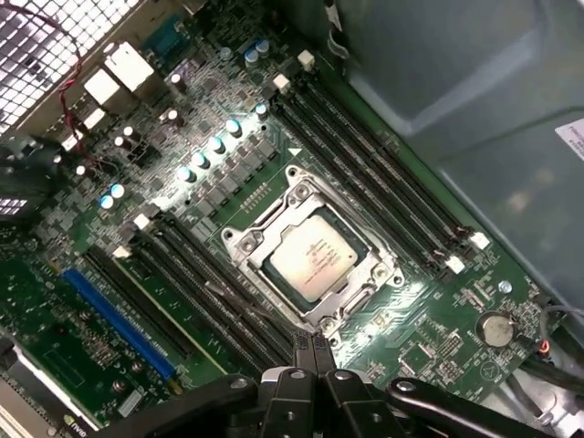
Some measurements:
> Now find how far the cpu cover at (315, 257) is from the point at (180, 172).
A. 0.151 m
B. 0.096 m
B. 0.096 m
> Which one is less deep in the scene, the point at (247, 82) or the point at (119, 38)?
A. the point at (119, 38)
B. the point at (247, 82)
A. the point at (119, 38)
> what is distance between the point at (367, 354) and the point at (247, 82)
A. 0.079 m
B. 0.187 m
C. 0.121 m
B. 0.187 m
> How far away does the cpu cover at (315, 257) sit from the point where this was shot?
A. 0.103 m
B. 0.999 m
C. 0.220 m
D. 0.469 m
C. 0.220 m
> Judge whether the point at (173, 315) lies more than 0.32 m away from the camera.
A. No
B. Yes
A. No
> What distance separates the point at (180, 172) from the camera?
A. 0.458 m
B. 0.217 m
B. 0.217 m
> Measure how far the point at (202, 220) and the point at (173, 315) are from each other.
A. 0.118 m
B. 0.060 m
B. 0.060 m
